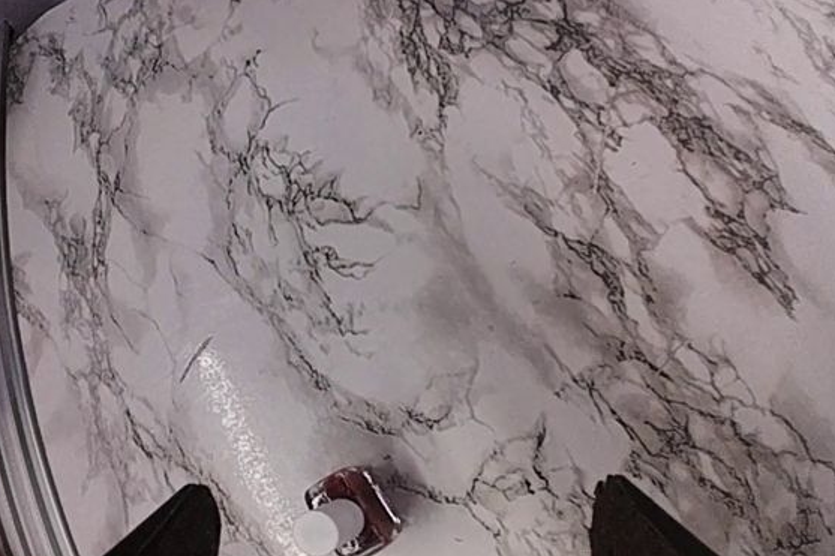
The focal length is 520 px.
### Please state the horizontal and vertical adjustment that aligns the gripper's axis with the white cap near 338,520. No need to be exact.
Shift 2 centimetres to the left and 5 centimetres down.

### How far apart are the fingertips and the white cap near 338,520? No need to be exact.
That's about 7 centimetres.

